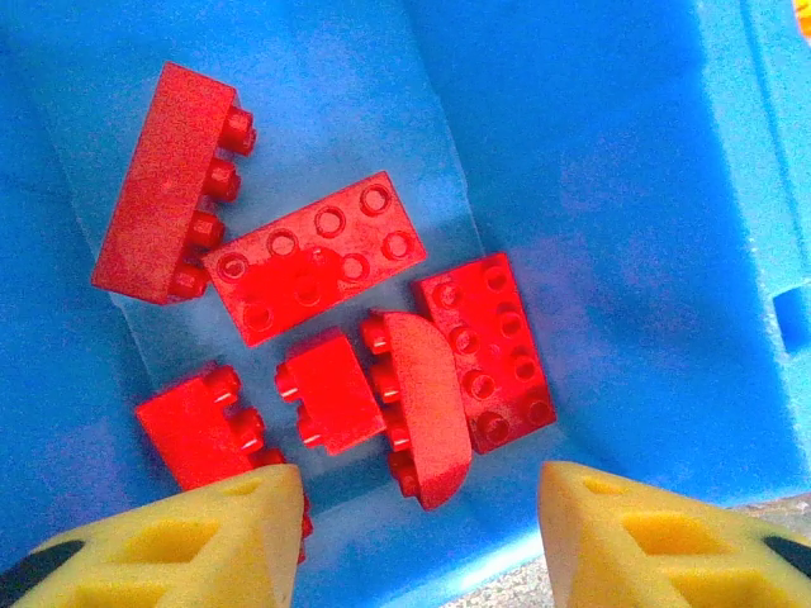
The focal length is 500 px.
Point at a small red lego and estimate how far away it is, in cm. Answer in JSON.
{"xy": [165, 222], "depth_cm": 13.3}
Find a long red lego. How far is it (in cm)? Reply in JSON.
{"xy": [472, 300], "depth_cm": 16.5}
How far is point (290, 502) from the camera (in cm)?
8.6
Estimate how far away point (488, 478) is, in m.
0.16
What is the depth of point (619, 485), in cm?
7.8
